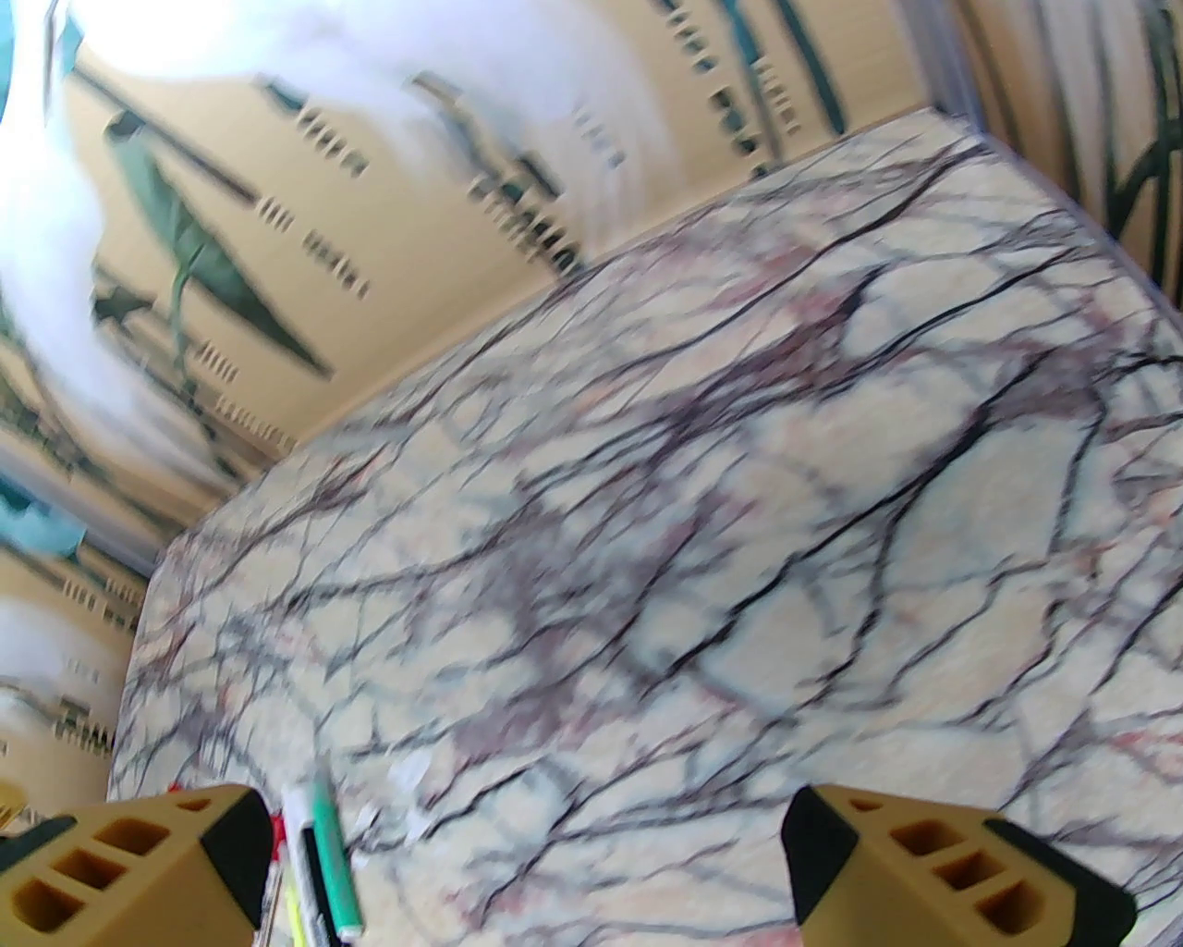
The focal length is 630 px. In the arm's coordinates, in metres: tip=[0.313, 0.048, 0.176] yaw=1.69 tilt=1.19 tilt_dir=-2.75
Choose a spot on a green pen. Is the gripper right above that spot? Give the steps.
Green pen: at (329, 854)
Spot straight below the gripper: (787, 814)
Gap right in the picture ≈ -0.272 m
Gap up in the picture ≈ -0.014 m
Picture right, in the arm's axes = (cos(yaw), sin(yaw)) = (cos(1.69), sin(1.69)) = (-0.119, 0.993)
Picture up, in the arm's axes = (-sin(yaw), cos(yaw)) = (-0.993, -0.119)
Move = gap right × picture right + gap up × picture up = -0.272 × (-0.119, 0.993) + (-0.014) × (-0.993, -0.119) = (0.046, -0.268) m
Target = tip + move = (0.313, 0.048) + (0.046, -0.268) = (0.359, -0.220) m
Length of the move = √(0.046² + (-0.268)²) = 0.272 m
Lined up (within 0.02 m)? 0.272 ≥ 0.02, so no
